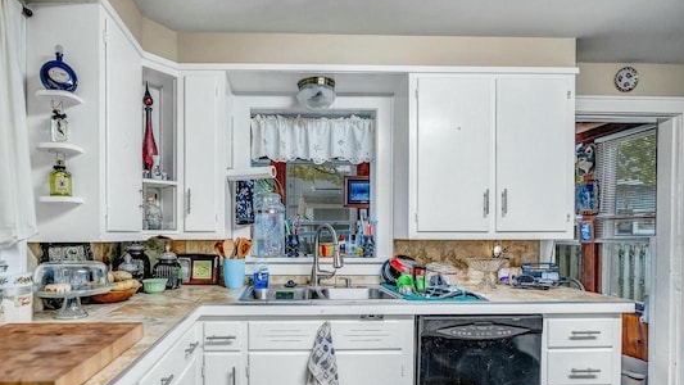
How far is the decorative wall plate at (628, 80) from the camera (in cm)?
284.6
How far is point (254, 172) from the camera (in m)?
2.469
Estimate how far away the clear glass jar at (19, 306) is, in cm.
139.7
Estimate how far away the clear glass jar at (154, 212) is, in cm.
242.4
